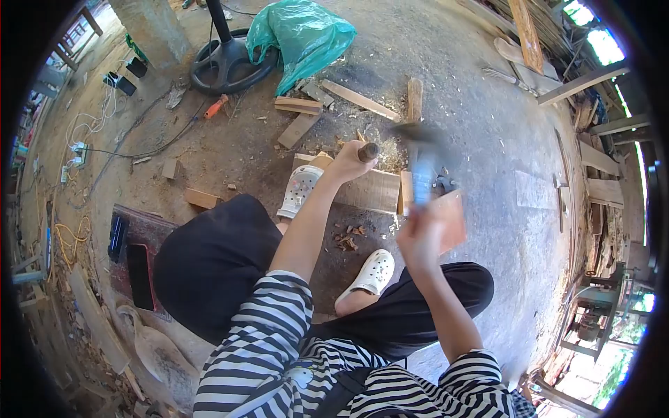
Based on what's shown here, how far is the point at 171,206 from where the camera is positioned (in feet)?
1.94

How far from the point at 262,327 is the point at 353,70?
877mm

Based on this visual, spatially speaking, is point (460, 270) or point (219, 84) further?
point (219, 84)

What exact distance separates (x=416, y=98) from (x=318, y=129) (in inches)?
15.97

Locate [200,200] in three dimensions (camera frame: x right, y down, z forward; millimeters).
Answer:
(-418, -47, 571)

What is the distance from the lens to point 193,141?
60.8 cm

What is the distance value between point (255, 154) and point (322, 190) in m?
0.39

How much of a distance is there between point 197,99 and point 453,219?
108.5 cm

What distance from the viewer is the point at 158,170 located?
0.58 metres

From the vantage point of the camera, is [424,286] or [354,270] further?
[354,270]

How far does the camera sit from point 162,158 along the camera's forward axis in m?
0.58

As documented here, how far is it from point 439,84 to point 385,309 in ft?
3.19

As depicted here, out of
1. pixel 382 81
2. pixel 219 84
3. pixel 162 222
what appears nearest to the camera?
pixel 162 222

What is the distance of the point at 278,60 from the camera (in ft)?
2.11

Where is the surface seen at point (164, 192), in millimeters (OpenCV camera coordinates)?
(-615, -86, 588)

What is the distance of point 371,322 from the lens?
438 mm

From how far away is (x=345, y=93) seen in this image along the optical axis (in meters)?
0.68

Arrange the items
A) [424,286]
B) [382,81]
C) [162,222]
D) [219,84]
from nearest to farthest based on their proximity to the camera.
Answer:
[424,286], [162,222], [219,84], [382,81]

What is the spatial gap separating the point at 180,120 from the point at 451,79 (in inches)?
48.40

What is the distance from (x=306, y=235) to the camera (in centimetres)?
32.8

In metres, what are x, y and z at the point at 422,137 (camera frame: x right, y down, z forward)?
(0.336, -0.305, 0.738)

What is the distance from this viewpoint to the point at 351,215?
0.68 meters

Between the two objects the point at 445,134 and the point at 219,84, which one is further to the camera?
the point at 445,134
